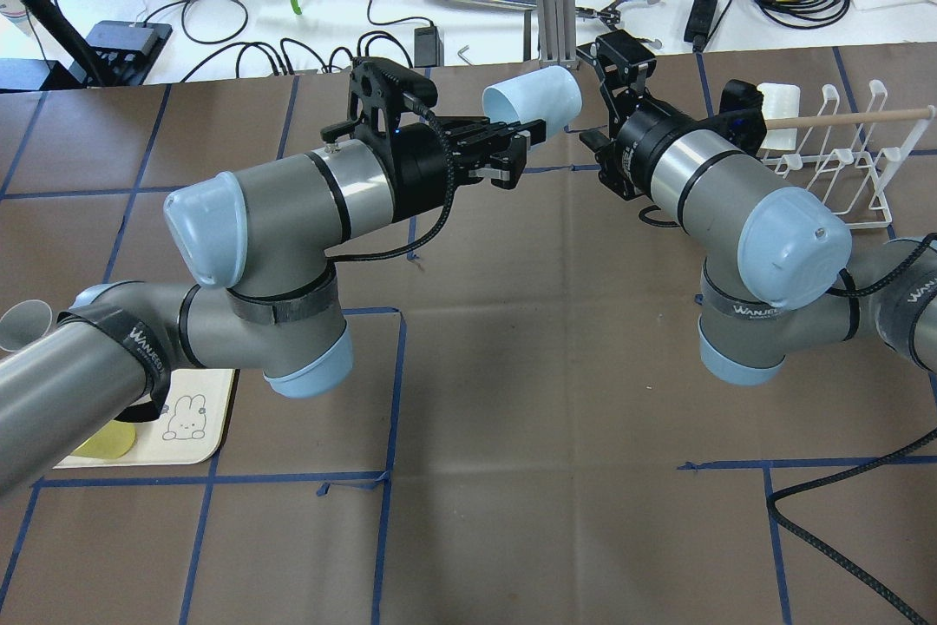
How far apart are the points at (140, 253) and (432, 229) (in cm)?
46.6
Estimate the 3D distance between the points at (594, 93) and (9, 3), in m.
1.268
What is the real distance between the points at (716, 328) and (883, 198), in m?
0.583
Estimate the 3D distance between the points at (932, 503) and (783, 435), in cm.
18.7
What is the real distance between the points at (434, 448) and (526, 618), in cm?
23.8
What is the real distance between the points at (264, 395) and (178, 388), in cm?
12.8
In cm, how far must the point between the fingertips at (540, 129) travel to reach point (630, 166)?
13.1
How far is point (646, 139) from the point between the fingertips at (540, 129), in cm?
14.5
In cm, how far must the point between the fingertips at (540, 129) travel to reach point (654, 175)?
16.6
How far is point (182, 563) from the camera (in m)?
0.767
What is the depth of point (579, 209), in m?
0.949
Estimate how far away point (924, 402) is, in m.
0.799
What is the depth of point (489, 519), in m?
0.767
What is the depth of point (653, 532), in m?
0.747
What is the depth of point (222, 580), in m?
0.752
